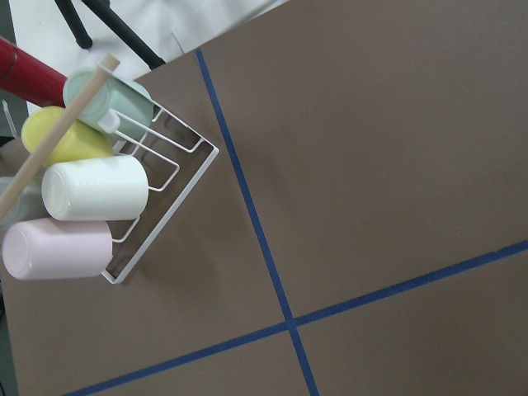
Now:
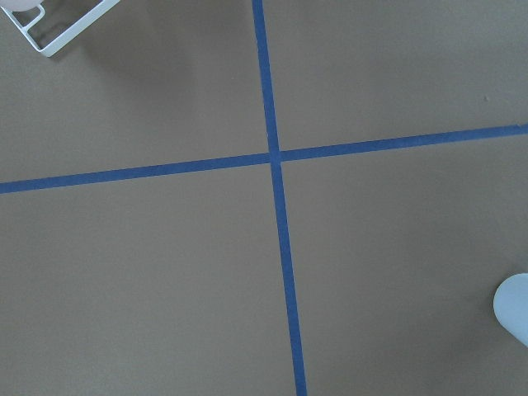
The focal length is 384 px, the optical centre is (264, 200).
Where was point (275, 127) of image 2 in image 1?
[285, 299]
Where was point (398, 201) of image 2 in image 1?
[404, 343]
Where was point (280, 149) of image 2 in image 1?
[294, 316]
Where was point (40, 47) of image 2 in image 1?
[114, 277]
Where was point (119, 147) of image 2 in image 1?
[175, 339]
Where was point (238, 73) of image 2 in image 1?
[249, 263]
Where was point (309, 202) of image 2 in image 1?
[328, 358]
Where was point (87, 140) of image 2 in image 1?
[154, 338]
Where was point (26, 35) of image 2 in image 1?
[104, 273]
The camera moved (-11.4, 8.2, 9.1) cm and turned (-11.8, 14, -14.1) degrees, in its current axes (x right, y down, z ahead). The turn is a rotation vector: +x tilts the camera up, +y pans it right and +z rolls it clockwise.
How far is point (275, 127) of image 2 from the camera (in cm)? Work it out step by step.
In image 1: (285, 299)
Lens distortion: small
Without the rotation = (285, 299) rotated by (11.8, -14, 14.1) degrees = (177, 210)
Parallax in x = 177 - 275 = -98 px
Pixels from centre = 177 - 264 = -87 px
Depth = (focal length * move right - pixels from centre * move ahead) / parallax = (384 * (-11.4) - (-87) * 9.1) / (-98) = (-4377.6 - (-791.7)) / (-98) = -3585.9 / (-98) = 36.6 cm
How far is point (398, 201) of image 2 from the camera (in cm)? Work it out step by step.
In image 1: (404, 343)
Lens distortion: small
Without the rotation = (404, 343) rotated by (11.8, -14, 14.1) degrees = (275, 270)
Parallax in x = 275 - 398 = -123 px
Pixels from centre = 275 - 264 = 11 px
Depth = (focal length * move right - pixels from centre * move ahead) / parallax = (384 * (-11.4) - 11 * 9.1) / (-123) = (-4377.6 - 100.1) / (-123) = -4477.7 / (-123) = 36.4 cm
